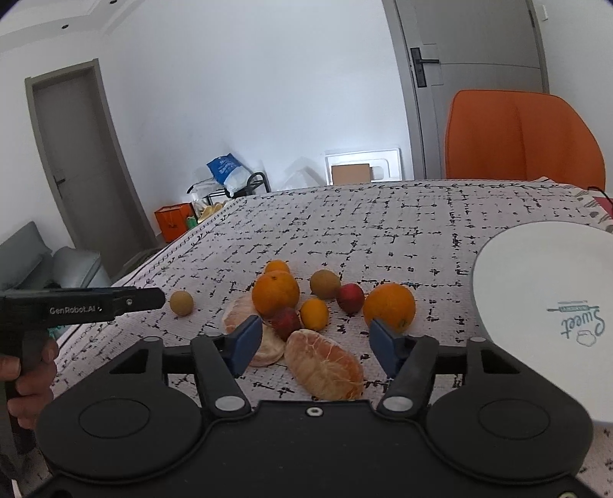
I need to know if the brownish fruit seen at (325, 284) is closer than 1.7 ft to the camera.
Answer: yes
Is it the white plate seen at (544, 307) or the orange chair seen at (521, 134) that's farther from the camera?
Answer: the orange chair
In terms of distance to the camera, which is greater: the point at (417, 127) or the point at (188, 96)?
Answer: the point at (188, 96)
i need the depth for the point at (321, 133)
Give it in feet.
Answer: 5.5 ft
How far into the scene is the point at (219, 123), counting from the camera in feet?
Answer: 6.1 ft
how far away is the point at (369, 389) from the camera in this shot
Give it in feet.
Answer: 0.5 ft
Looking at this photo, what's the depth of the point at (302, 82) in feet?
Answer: 5.0 ft
